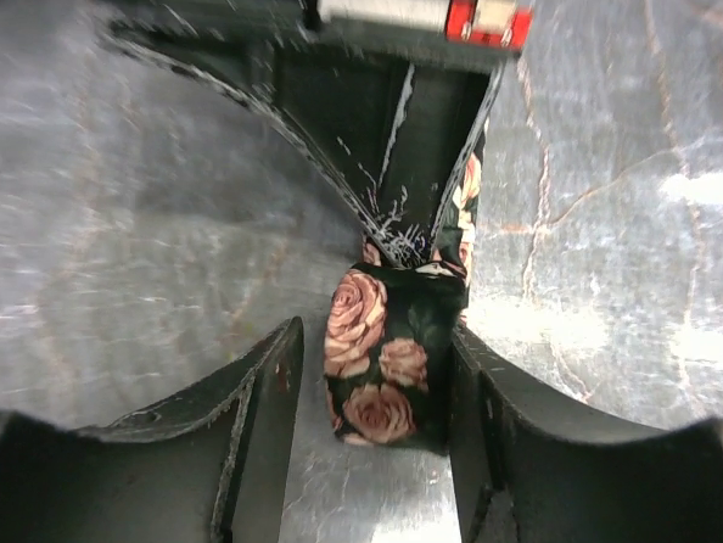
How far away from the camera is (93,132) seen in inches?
7.61

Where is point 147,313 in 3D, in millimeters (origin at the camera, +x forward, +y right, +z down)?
(179, -79, 16)

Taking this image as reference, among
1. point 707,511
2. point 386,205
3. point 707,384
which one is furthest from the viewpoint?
point 707,384

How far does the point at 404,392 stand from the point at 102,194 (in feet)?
0.46

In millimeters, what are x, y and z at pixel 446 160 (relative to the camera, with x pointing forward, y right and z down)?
(150, 27, -35)

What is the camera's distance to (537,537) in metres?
0.07

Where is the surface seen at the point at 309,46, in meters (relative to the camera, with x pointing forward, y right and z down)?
(0.119, -0.013, -0.056)

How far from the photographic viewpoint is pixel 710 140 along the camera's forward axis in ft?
0.71

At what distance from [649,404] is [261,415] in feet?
0.54

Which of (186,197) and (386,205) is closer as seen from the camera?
(386,205)

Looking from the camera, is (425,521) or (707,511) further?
(425,521)

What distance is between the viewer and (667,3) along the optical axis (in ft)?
0.77

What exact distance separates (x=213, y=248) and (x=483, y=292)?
10.8 centimetres

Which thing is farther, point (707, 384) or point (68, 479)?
point (707, 384)

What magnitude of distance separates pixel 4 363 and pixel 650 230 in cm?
25.9

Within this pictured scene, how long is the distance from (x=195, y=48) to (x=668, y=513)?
0.425 feet

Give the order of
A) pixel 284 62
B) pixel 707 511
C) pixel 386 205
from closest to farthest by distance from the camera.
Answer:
pixel 707 511, pixel 284 62, pixel 386 205

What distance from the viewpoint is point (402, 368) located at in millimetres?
138

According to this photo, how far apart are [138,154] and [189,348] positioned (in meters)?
0.08

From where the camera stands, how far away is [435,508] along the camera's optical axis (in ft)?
0.56

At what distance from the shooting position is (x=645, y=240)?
0.20 meters

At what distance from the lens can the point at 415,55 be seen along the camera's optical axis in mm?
116

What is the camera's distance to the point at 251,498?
0.09 metres
